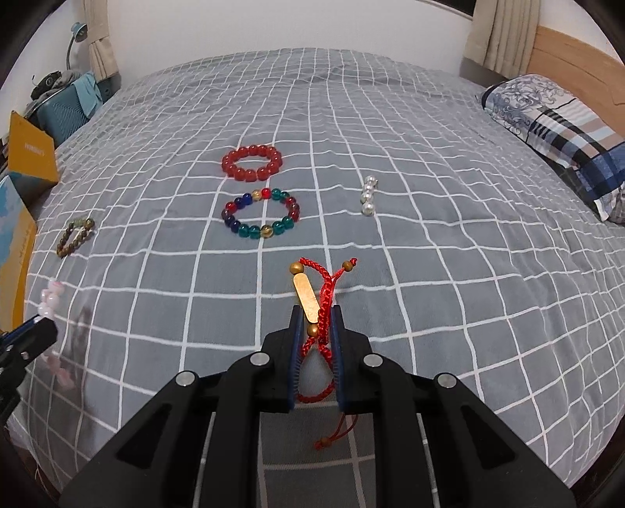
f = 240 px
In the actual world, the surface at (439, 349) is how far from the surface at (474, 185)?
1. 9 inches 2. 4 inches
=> 1
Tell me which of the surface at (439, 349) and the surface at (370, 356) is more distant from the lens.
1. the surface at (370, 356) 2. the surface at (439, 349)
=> 2
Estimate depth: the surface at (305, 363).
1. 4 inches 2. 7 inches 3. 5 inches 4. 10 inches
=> 3
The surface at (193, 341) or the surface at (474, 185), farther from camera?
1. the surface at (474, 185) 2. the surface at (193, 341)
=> 1
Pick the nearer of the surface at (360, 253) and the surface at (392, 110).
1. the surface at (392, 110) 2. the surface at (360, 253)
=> 2
